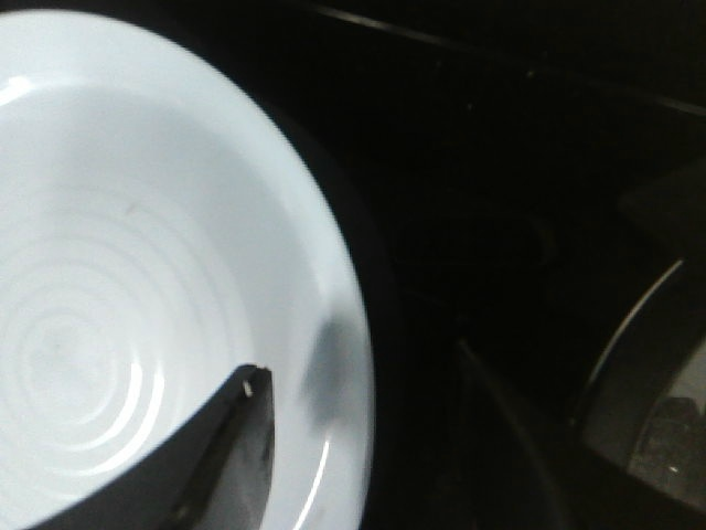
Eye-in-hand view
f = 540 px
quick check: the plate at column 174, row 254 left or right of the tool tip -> left
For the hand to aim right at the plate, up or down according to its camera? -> up
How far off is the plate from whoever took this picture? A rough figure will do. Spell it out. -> six inches
